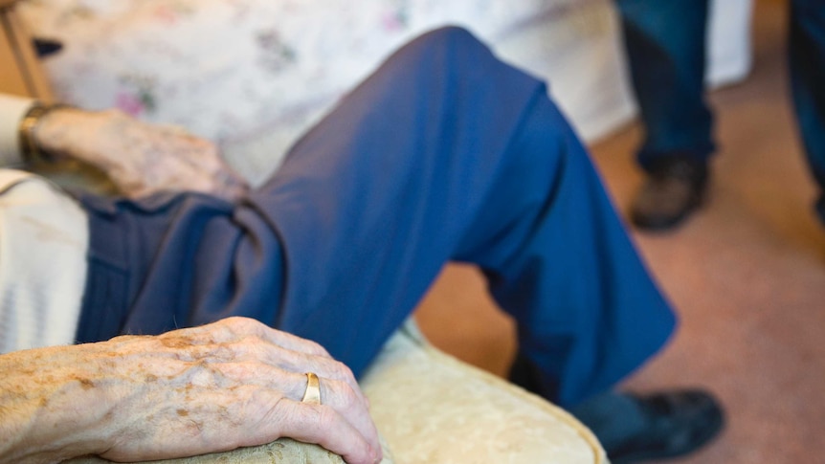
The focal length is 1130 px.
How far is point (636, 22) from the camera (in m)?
1.844
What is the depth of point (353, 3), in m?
1.830
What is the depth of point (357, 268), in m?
1.115
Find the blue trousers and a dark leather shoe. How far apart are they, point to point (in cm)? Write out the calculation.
Blue trousers: at (398, 229), depth ≈ 115.2 cm
Dark leather shoe: at (670, 192), depth ≈ 190.8 cm
Offset across the image ≈ 45.4 cm
Depth offset = 190.8 − 115.2 = 75.6 cm
Total distance = √(offset across the image² + depth offset²) = √(45.4² + 75.6²) = 88.2 cm
